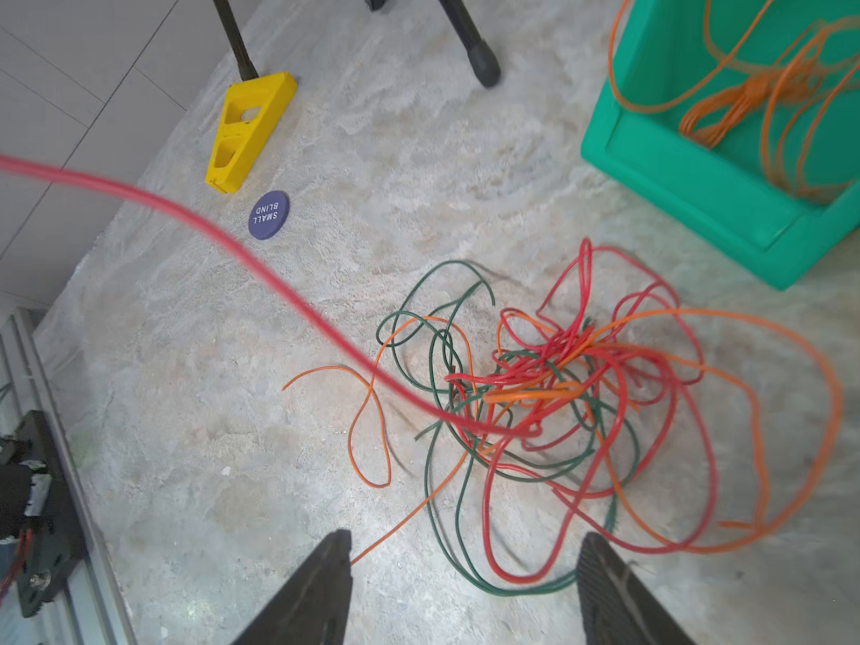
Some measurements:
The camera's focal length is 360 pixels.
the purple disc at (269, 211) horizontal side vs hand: left
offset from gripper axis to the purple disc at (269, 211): left by 7.4 in and up by 1.4 in
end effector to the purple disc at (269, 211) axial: 12.0 in
